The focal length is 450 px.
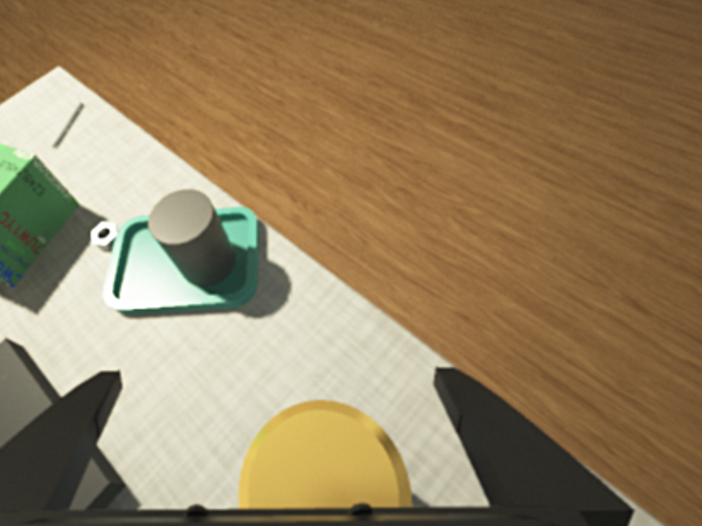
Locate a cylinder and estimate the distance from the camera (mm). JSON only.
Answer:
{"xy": [192, 236], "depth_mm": 264}

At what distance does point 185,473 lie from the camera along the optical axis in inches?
10.32

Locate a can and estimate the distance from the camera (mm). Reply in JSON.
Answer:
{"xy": [323, 461], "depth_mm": 143}

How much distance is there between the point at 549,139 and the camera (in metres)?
1.313

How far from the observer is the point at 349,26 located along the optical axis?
159.7cm

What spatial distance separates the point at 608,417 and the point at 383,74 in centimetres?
110.2

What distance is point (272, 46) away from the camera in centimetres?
156.2

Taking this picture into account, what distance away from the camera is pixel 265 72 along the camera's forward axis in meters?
1.496

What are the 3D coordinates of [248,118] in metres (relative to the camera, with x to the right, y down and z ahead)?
(-0.339, -0.469, 1.391)

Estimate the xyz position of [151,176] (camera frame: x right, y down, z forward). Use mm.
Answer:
(-179, -76, 371)

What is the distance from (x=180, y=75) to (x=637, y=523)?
65.84 inches

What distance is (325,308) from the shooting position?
1.022ft

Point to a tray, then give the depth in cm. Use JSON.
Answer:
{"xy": [159, 282], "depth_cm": 31.8}

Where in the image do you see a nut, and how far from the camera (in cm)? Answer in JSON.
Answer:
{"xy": [103, 233], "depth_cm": 33.8}

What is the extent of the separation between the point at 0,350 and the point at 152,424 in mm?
119

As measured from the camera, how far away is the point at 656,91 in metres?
1.385

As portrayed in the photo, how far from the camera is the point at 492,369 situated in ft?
3.336
